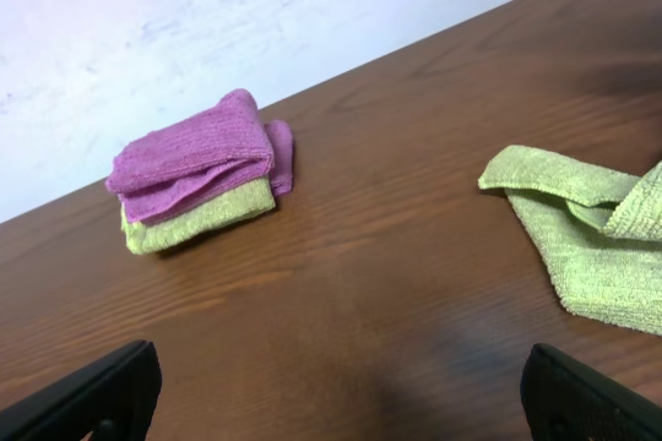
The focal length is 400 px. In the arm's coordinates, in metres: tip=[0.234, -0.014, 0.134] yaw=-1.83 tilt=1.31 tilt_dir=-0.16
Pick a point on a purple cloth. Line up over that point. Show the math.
Purple cloth: at (197, 154)
Where the gripper would land: below the image
Error right in the image ≈ -0.152 m
Error up in the image ≈ 0.254 m
Image right, in the arm's axes = (cos(yaw), sin(yaw)) = (cos(-1.83), sin(-1.83)) = (-0.256, -0.967)
Image up, in the arm's axes = (-sin(yaw), cos(yaw)) = (0.967, -0.256)
Move = error right * image right + error up * image up = -0.152 * (-0.256, -0.967) + 0.254 * (0.967, -0.256) = (0.285, 0.082) m
Goal = tip + move = (0.234, -0.014) + (0.285, 0.082) = (0.519, 0.068) m
Distance to move = sqrt(0.285^2 + 0.082^2) = 0.297 m
Lined up before the move (within 0.02 m)? 0.297 >= 0.02, so no
